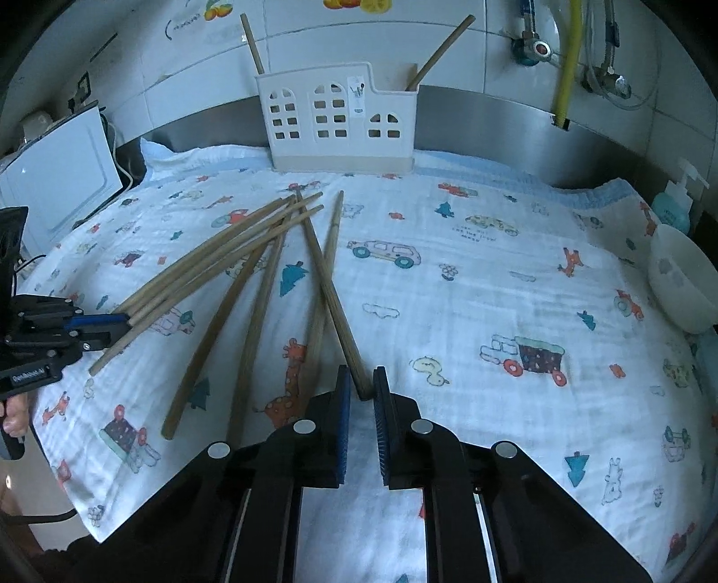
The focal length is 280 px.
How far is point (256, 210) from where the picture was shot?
0.26m

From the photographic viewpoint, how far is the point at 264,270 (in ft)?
0.61

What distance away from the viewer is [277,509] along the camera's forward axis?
0.05 meters

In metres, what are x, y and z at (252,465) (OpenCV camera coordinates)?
(-0.029, 0.045, 0.064)

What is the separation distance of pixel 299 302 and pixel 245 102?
1.343 ft

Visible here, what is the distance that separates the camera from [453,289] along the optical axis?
0.17 meters

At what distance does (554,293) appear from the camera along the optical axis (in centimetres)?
16.5

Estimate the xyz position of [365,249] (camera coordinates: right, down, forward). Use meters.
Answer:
(0.006, -0.042, 0.204)

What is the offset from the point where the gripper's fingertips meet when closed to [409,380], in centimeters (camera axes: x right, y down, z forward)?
(2.4, 0.1, 0.2)

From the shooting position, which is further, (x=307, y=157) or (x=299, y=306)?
(x=307, y=157)

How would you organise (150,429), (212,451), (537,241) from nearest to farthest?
(212,451) < (150,429) < (537,241)

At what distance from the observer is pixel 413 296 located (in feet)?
0.56

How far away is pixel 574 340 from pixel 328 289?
0.539 ft

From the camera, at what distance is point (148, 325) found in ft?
0.53

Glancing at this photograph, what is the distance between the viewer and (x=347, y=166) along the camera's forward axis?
1.022 feet

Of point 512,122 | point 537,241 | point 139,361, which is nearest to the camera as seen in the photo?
point 139,361

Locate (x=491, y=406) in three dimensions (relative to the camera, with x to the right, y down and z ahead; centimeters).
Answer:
(6.5, 4.9, 11.8)

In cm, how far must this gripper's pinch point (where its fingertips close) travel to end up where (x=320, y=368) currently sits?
2.2

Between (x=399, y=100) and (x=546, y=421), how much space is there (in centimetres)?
31.6

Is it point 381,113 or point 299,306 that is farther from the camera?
point 381,113

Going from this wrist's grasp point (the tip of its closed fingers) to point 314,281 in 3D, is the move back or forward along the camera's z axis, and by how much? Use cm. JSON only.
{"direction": "forward", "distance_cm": 5.2}

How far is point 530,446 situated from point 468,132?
387 millimetres

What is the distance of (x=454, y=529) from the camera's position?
40 millimetres

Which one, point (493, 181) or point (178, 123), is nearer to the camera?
point (493, 181)

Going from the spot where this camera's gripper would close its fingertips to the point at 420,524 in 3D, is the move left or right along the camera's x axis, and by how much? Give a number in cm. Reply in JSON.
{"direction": "right", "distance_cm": 2.4}

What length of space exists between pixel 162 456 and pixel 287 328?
10.5 centimetres

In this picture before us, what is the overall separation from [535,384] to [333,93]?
325mm
